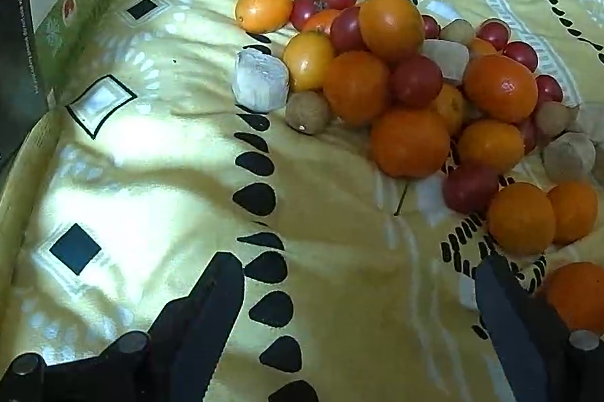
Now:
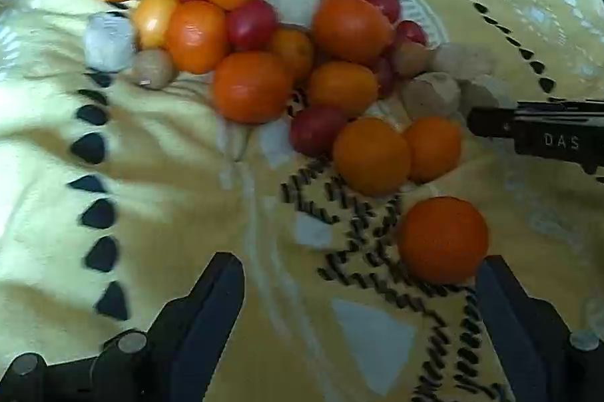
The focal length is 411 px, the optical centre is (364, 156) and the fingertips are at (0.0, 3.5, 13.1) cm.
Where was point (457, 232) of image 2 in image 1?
[593, 295]
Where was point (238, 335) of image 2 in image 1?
[400, 390]
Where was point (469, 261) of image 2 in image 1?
[602, 323]
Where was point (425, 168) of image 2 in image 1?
[567, 232]
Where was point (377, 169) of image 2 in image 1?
[528, 232]
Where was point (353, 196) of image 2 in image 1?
[502, 256]
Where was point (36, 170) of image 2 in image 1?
[198, 219]
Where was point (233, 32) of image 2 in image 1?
[398, 87]
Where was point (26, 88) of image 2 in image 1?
[177, 127]
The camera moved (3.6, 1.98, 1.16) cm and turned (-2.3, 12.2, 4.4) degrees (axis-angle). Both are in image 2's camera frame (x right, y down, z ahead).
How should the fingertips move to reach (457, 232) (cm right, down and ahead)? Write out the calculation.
Match in image 1: (593, 295)
Lens distortion: too large to triangulate
Depth by eye ≈ 17.4 cm
Right of the camera ≈ 4.1 cm
Down from the camera ≈ 3.3 cm
Offset = (right, down, depth) - fingertips = (4.1, 3.3, 17.4) - (0.0, 3.5, 13.1) = (4.1, -0.2, 4.3) cm
Between the fingers? no
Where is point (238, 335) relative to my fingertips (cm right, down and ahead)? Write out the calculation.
Match in image 1: (400, 390)
Lens distortion: too large to triangulate
Depth by eye ≈ 13.3 cm
Right of the camera ≈ -4.5 cm
Down from the camera ≈ 6.5 cm
Offset = (right, down, depth) - fingertips = (-4.5, 6.5, 13.3) - (0.0, 3.5, 13.1) = (-4.5, 3.0, 0.2) cm
Between the fingers? no
